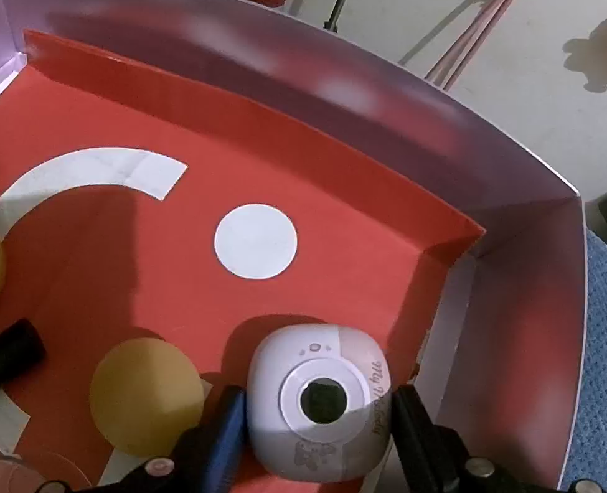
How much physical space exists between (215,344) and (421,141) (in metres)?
0.10

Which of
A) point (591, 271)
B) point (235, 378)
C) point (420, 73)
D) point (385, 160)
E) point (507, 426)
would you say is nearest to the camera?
point (507, 426)

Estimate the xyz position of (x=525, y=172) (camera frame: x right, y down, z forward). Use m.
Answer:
(0.080, -0.030, 0.122)

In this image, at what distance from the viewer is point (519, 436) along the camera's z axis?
8.7 centimetres

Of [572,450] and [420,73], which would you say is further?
[420,73]

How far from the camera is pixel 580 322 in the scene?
0.09 m

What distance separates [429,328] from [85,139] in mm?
175

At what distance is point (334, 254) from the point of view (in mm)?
151

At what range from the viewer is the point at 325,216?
0.515 feet

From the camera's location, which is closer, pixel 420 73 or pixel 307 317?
pixel 307 317

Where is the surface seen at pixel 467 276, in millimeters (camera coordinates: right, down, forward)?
(71, 12, 156)

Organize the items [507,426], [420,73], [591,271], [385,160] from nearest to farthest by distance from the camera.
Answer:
[507,426], [385,160], [591,271], [420,73]

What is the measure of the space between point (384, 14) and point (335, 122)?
3.650 ft

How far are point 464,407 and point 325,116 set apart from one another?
121mm

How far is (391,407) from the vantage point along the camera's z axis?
0.10 metres

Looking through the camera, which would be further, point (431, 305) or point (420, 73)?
point (420, 73)

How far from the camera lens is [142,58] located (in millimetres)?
150

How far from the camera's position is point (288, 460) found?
0.317 feet

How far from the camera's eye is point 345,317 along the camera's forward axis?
14.2cm

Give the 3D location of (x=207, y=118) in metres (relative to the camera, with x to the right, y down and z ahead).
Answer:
(-0.041, -0.056, 0.155)

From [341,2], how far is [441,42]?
337 mm

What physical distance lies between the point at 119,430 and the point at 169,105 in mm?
132

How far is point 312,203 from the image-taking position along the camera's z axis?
158 mm
